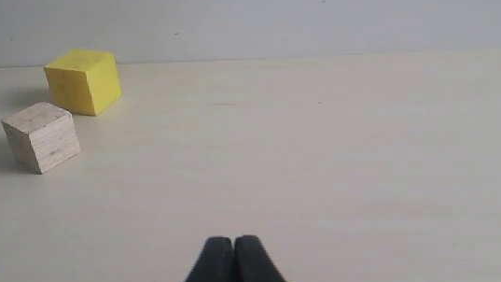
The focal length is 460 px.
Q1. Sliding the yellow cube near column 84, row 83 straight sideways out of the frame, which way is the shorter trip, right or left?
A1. left

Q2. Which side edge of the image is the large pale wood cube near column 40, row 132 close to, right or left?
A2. left

